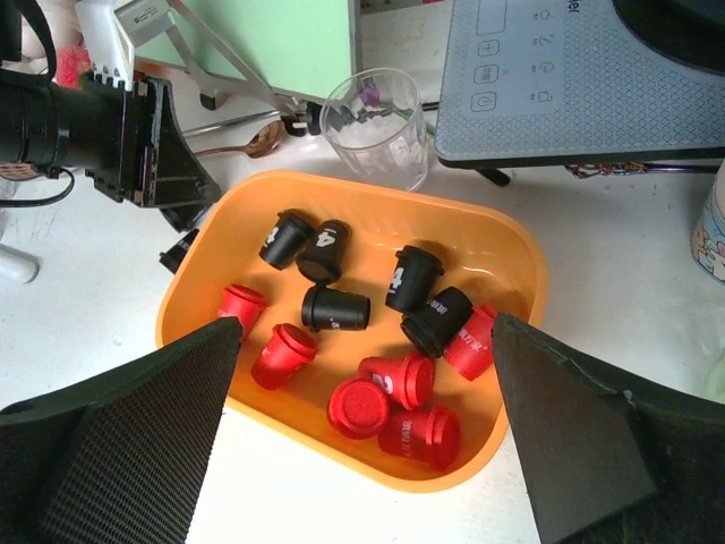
Question: Does the camera see the surface at x=185, y=358 from a shorter distance than the surface at x=161, y=307? Answer yes or no.
Answer: Yes

Question: whats closer to the camera the surface at x=283, y=500 or the surface at x=27, y=302
Answer: The surface at x=283, y=500

Question: What is the depth value of the surface at x=117, y=359? Round it.
Answer: 39 cm

Question: In this photo, does the surface at x=654, y=305 lie less than 10 cm from the point the shot was taken from? Answer yes or no.
Answer: No

Question: Let me know the depth of the surface at x=65, y=450. Round it.
Answer: 7 cm

Question: If I drew a straight line from the surface at x=654, y=305 to the surface at x=161, y=307, how long would it be? Round it.
Answer: 33 cm

Question: Measure the surface at x=27, y=302 to the surface at x=185, y=358, straight line. Round it.
Answer: 48 cm

